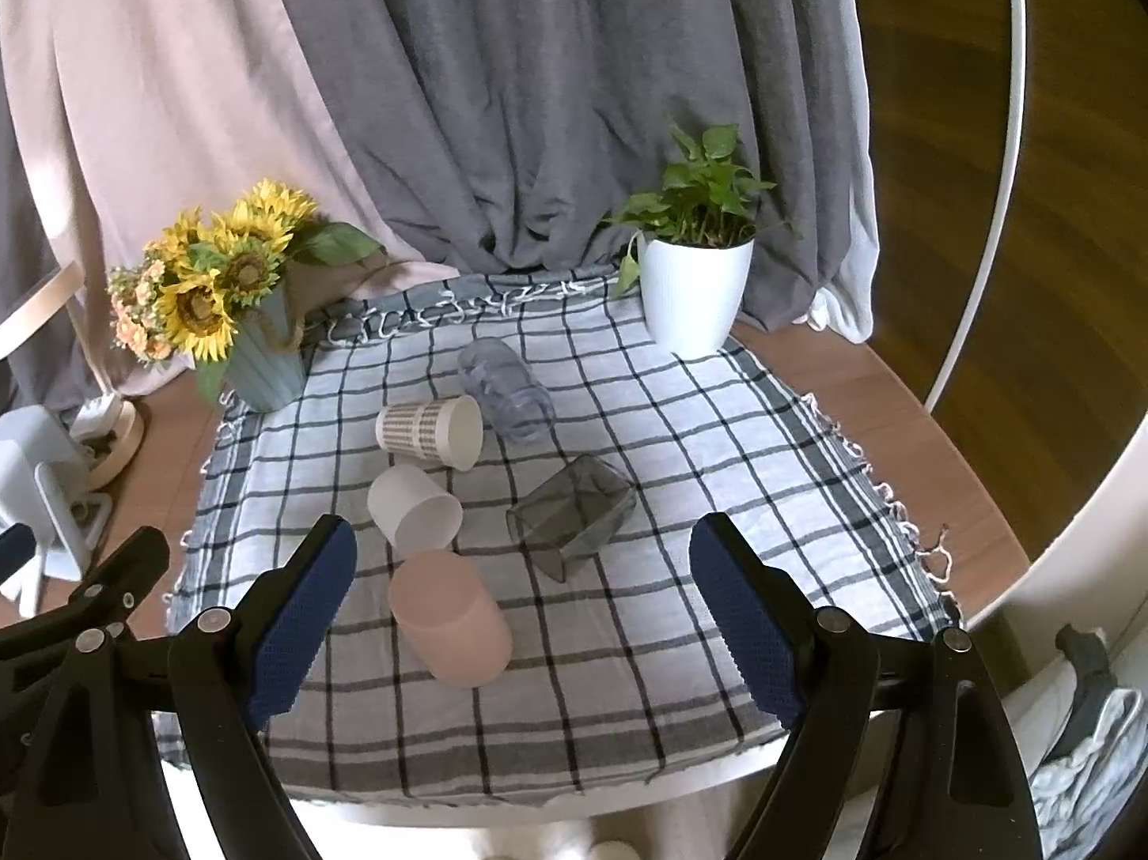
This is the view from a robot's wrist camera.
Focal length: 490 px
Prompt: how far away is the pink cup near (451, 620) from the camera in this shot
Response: Looks like 25.8 cm.

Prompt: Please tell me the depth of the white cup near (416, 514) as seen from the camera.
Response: I'd estimate 37.9 cm.

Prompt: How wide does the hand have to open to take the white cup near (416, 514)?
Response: It's about 8.6 cm across.

